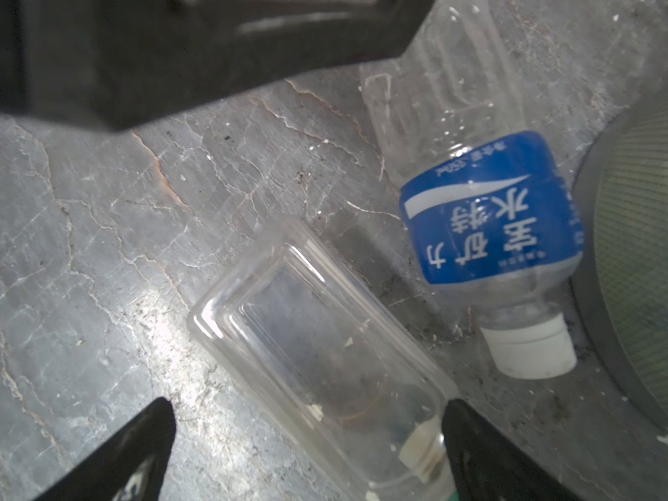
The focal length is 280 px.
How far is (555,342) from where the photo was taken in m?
0.121

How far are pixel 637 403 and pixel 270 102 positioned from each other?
262 millimetres

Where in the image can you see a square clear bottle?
(317, 347)

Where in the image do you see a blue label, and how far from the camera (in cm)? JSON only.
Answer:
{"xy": [490, 195], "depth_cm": 11.1}

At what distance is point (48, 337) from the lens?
0.138 meters

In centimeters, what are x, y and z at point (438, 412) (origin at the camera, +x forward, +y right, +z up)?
(15.9, 5.6, -8.3)

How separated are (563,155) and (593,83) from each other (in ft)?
0.169

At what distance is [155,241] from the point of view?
0.494ft

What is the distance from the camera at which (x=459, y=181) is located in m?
0.115

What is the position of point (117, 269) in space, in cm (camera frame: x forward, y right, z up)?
(14.6, -12.1, -1.0)

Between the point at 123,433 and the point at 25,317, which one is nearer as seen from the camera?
the point at 123,433

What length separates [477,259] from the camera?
114mm

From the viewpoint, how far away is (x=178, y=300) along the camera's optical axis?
0.487 ft

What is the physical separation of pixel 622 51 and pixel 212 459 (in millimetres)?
341

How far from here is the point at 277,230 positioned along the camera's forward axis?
0.523 ft

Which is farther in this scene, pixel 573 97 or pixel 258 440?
pixel 573 97

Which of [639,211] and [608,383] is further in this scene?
[608,383]

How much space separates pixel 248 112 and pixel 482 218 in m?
0.138

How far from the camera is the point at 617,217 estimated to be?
157 mm
